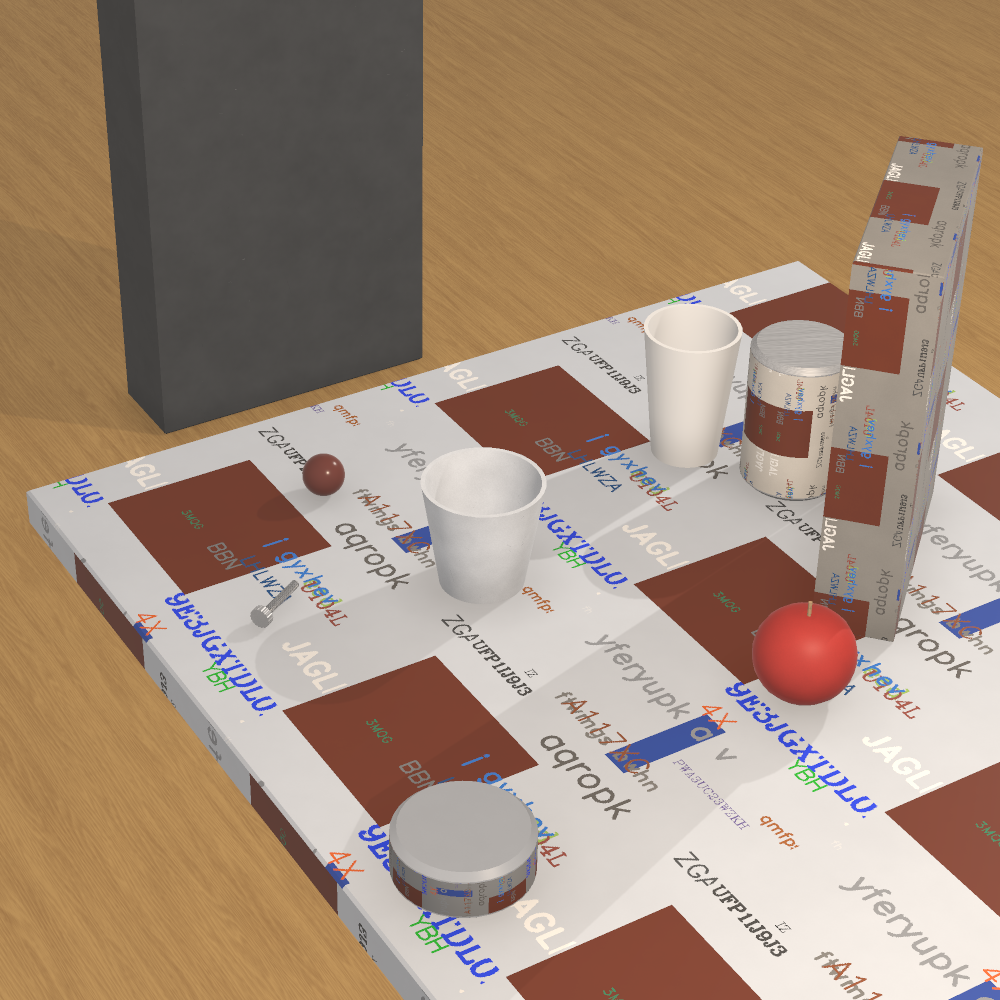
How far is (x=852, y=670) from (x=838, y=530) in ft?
0.313

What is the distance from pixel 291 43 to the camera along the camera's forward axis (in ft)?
9.734

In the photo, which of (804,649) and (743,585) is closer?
(804,649)

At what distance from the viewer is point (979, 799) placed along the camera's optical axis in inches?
56.71

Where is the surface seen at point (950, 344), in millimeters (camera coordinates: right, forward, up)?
(300, 1594, 104)

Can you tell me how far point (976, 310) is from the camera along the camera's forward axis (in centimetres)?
348.3

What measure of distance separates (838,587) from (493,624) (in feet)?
0.743

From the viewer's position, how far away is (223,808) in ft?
8.401

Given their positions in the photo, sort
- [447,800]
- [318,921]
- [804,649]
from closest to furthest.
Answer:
1. [447,800]
2. [804,649]
3. [318,921]

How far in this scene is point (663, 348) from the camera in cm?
167.5

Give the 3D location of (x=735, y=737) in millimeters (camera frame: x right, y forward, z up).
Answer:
(146, 1484, -147)

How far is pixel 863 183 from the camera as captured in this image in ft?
12.515

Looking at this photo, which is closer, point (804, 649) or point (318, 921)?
point (804, 649)

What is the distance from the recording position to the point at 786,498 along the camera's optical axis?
1696 millimetres

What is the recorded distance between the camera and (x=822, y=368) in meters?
1.640

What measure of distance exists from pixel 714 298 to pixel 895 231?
1.593 feet

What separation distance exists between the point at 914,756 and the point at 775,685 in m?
0.095

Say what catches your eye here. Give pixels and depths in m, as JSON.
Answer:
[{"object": "can", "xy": [791, 409], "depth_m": 1.655}, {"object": "cup", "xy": [482, 542], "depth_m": 1.554}]
